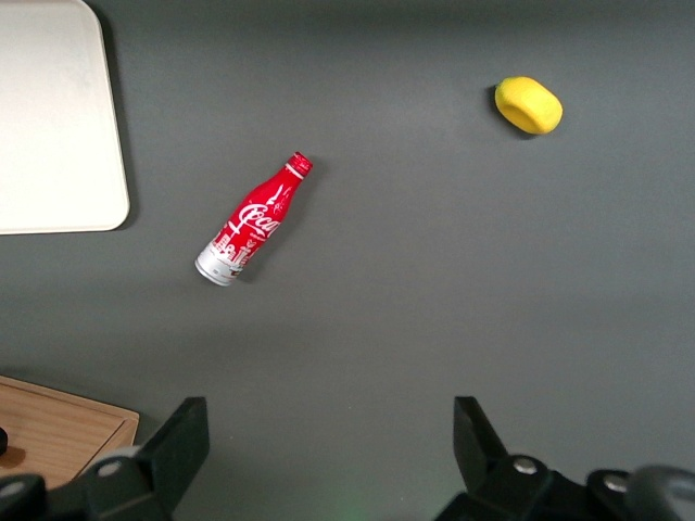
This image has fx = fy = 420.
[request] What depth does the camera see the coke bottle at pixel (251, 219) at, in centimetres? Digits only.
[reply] 48.9
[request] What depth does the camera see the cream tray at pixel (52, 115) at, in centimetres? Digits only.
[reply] 49.9
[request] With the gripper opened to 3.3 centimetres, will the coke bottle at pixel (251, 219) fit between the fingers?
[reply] No.
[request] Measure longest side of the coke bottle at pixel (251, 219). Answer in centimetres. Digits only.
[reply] 18.9
